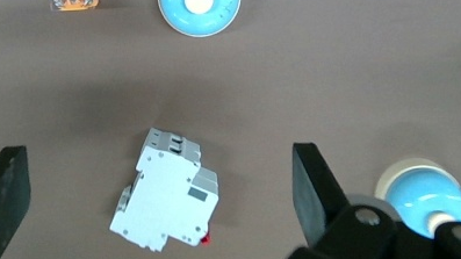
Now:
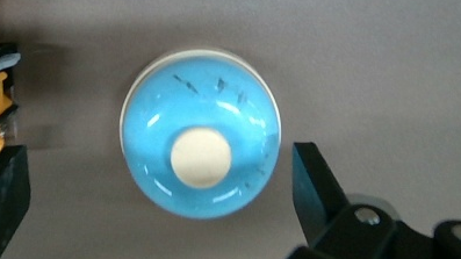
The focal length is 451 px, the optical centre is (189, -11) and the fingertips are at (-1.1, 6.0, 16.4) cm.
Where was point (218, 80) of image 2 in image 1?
out of view
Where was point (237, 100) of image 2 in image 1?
out of view
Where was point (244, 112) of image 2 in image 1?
out of view
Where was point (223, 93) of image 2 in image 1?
out of view
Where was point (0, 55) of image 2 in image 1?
out of view
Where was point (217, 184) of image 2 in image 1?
[206, 12]
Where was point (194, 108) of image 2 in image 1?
out of view
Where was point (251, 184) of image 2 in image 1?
[223, 15]
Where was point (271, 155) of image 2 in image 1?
[233, 3]
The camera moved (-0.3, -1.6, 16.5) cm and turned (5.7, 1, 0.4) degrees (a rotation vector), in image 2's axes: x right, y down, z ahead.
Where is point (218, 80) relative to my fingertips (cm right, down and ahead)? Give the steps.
Match in image 1: out of view, so can't triangulate
Depth ≈ 16.0 cm
Right of the camera = (x - centre x) × depth / focal length = (218 - 189) × 16.0 / 451 = 1.0 cm
Down from the camera = (y - centre y) × depth / focal length = (80 - (-11)) × 16.0 / 451 = 3.2 cm
From the fingertips = (right, down, depth) - fingertips = (1.0, 3.2, 16.0) - (-1.1, 6.0, 16.4) = (2.1, -2.8, -0.4) cm
Is that point where the fingertips would close? no
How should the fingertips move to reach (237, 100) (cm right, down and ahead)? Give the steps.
Match in image 1: out of view, so can't triangulate
Depth ≈ 15.7 cm
Right of the camera = (x - centre x) × depth / focal length = (237 - 189) × 15.7 / 451 = 1.7 cm
Down from the camera = (y - centre y) × depth / focal length = (100 - (-11)) × 15.7 / 451 = 3.9 cm
From the fingertips = (right, down, depth) - fingertips = (1.7, 3.9, 15.7) - (-1.1, 6.0, 16.4) = (2.8, -2.1, -0.7) cm
Is that point where the fingertips would close? no
